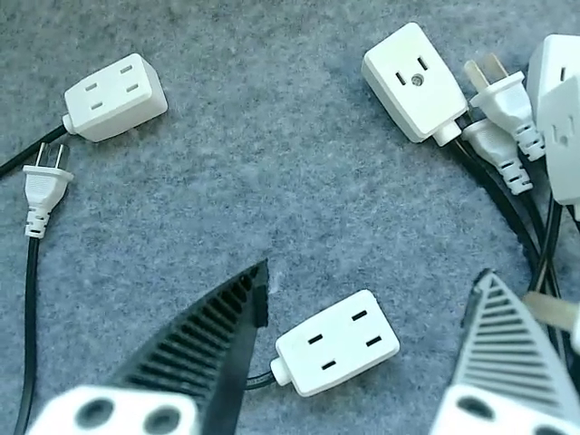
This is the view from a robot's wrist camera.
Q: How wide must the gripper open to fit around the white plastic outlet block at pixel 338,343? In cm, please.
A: Roughly 2.9 cm
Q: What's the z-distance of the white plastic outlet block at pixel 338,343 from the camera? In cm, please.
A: Roughly 17.2 cm
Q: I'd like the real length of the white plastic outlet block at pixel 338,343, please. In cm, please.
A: Roughly 5.4 cm
